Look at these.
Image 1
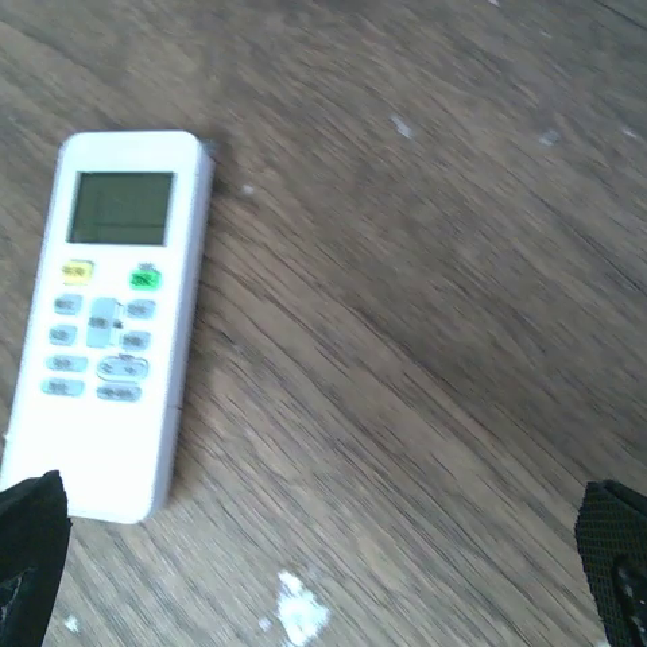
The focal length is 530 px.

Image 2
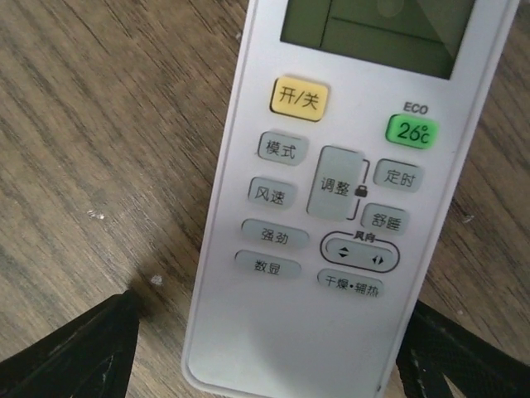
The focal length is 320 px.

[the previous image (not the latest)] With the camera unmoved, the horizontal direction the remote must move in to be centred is right.
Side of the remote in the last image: right.
